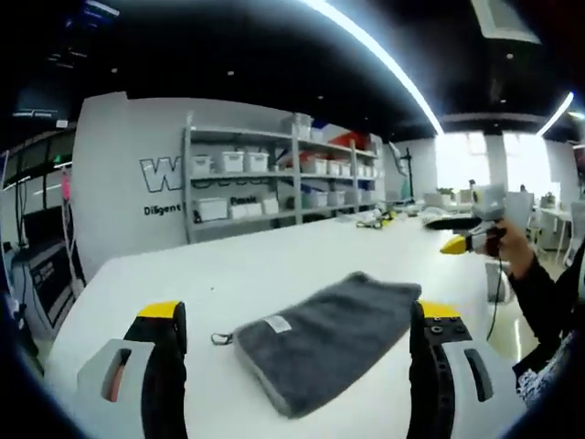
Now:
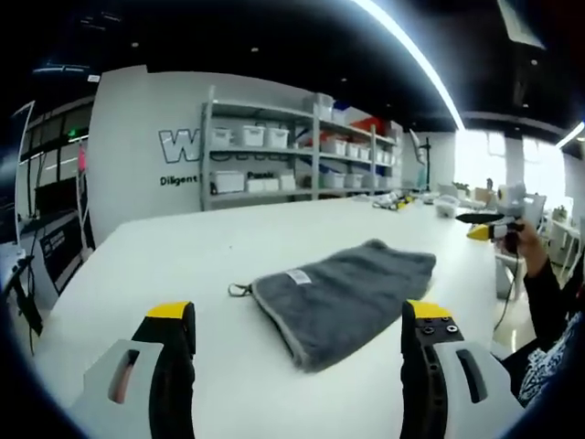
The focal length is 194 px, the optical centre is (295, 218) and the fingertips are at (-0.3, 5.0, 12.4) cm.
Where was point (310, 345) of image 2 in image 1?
[290, 396]
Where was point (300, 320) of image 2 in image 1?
[280, 373]
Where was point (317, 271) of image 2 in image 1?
[297, 315]
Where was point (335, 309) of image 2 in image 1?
[316, 357]
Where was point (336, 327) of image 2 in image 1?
[317, 377]
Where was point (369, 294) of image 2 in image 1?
[351, 337]
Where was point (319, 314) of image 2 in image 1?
[299, 364]
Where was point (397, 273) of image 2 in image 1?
[380, 309]
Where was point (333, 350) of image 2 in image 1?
[314, 399]
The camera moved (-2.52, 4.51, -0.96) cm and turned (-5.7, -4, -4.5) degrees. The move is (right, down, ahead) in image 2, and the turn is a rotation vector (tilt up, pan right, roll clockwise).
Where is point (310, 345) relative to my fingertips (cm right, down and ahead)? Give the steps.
In image 1: (290, 396)
Lens distortion: too large to triangulate
Estimated depth ≈ 16.8 cm
Right of the camera ≈ 1.5 cm
Down from the camera ≈ 13.0 cm
From the fingertips = (right, down, depth) − fingertips = (1.5, 13.0, 16.8) − (-0.3, 5.0, 12.4) = (1.8, 8.0, 4.4) cm
Between the fingers? no
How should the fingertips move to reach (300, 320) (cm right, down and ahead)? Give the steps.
In image 1: (280, 373)
Lens distortion: too large to triangulate
Estimated depth ≈ 20.7 cm
Right of the camera ≈ 0.6 cm
Down from the camera ≈ 12.1 cm
From the fingertips = (right, down, depth) − fingertips = (0.6, 12.1, 20.7) − (-0.3, 5.0, 12.4) = (0.9, 7.1, 8.3) cm
Between the fingers? no
